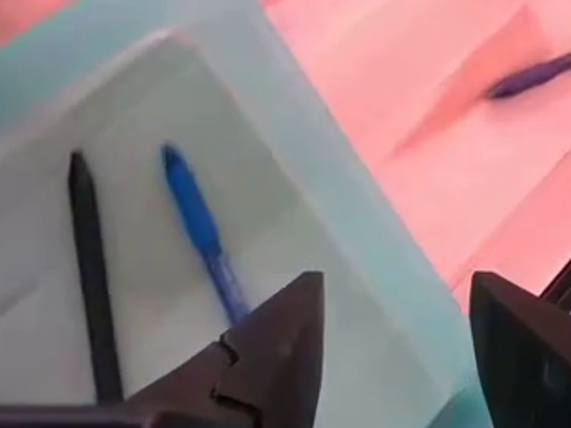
Q: What's the horizontal direction, as seen in this image, that the dark pen at (92, 276) should be moved to line up with the gripper?
A: right
Q: Toward the blue pen at (203, 235): must the dark pen at (92, 276) shift left or right in the frame?
A: right
